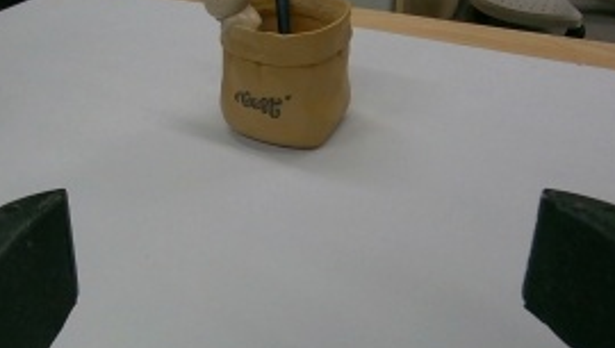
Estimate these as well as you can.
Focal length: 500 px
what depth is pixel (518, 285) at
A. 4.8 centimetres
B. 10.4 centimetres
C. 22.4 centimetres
C. 22.4 centimetres
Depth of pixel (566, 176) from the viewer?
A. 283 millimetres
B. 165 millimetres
A. 283 millimetres
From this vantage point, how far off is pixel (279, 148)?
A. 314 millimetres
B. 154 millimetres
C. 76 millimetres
A. 314 millimetres
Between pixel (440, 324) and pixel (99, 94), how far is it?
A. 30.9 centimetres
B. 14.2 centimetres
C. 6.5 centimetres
A. 30.9 centimetres
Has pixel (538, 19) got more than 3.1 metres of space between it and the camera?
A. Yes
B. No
B. No
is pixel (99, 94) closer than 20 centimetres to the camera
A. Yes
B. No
B. No
